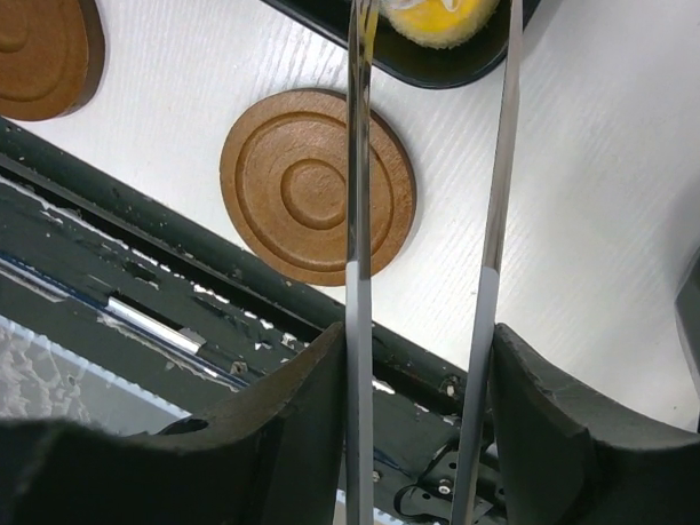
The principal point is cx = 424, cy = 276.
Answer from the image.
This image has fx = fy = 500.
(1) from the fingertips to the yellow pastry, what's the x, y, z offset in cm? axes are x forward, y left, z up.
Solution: [5.7, -1.2, 12.1]
